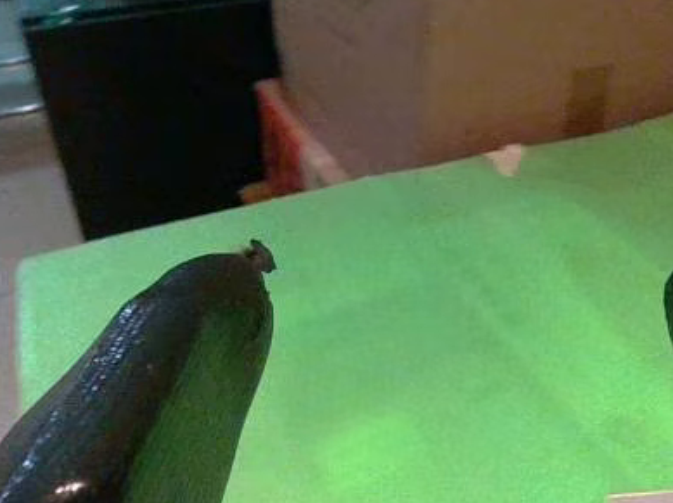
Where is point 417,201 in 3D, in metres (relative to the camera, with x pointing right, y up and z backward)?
(0.057, 0.035, -0.486)

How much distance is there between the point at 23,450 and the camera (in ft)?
0.214

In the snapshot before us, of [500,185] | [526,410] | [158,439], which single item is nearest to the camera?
[158,439]

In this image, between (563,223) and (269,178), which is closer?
(563,223)

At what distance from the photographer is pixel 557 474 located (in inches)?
11.76

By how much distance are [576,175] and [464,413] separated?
0.256m

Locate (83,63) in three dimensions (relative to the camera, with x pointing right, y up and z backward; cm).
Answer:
(-27.9, 21.0, -80.5)

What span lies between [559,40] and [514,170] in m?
0.115

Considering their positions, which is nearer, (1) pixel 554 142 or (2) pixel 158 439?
(2) pixel 158 439

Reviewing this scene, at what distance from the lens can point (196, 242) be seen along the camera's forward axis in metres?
0.452

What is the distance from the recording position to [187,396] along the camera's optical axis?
0.246 ft

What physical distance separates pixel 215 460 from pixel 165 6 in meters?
0.808

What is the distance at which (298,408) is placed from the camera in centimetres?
33.7

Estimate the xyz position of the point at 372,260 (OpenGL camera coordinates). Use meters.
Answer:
(0.023, -0.005, -0.433)

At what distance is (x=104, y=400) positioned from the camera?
0.224 feet

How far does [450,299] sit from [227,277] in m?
0.319

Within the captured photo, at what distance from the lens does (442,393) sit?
0.342 meters

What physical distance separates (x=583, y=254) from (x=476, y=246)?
68 mm

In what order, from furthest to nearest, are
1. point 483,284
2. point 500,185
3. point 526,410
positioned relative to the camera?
point 500,185 → point 483,284 → point 526,410

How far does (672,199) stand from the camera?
48.5 centimetres

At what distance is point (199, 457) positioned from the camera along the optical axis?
0.079m

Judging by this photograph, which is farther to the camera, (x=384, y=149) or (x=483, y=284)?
(x=384, y=149)

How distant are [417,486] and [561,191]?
0.275 m
